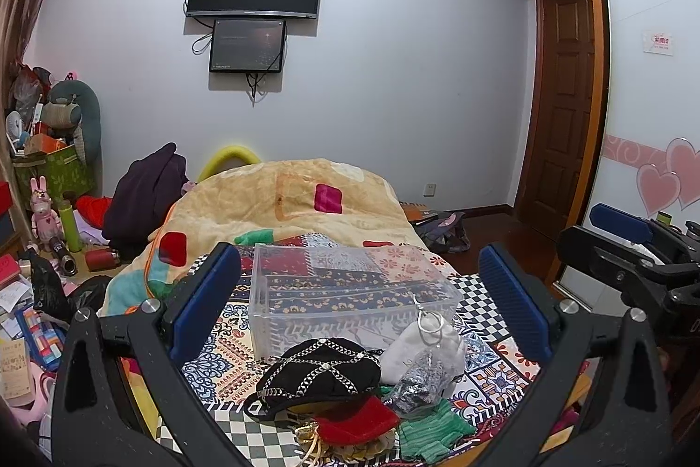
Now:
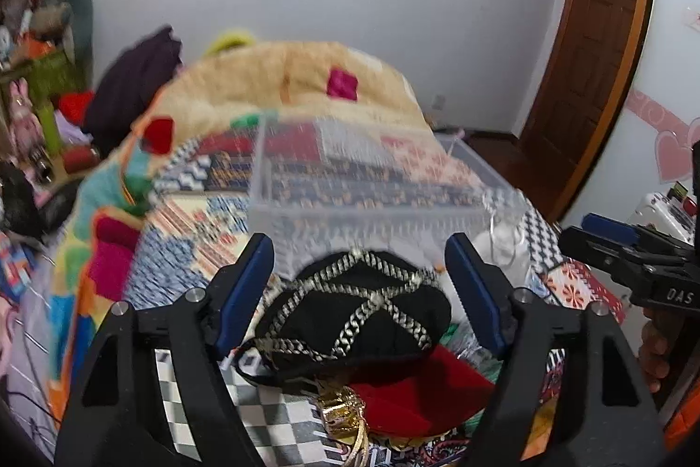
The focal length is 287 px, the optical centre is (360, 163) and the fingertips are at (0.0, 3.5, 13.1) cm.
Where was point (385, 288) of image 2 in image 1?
[334, 361]
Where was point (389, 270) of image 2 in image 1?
[343, 350]
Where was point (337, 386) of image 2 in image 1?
[306, 419]
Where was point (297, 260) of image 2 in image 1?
[287, 347]
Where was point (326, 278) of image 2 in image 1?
[300, 356]
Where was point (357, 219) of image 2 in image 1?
[332, 318]
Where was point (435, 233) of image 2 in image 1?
[395, 322]
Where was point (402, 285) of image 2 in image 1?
[349, 359]
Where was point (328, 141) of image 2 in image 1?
[314, 255]
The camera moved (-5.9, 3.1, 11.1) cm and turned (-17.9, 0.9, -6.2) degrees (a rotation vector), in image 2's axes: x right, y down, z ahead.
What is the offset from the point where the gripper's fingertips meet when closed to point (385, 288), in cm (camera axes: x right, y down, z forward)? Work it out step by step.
Match in image 1: (334, 361)
Lens distortion: too large to triangulate
Estimated depth ≈ 15.9 cm
Right of the camera ≈ 1.5 cm
Down from the camera ≈ 7.5 cm
Offset = (right, down, depth) − fingertips = (1.5, 7.5, 15.9) − (0.0, 3.5, 13.1) = (1.5, 4.0, 2.8) cm
Between the fingers? no
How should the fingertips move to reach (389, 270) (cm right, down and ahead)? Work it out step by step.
Match in image 1: (343, 350)
Lens distortion: too large to triangulate
Estimated depth ≈ 18.9 cm
Right of the camera ≈ 2.0 cm
Down from the camera ≈ 7.5 cm
Offset = (right, down, depth) − fingertips = (2.0, 7.5, 18.9) − (0.0, 3.5, 13.1) = (2.0, 4.0, 5.8) cm
Between the fingers? no
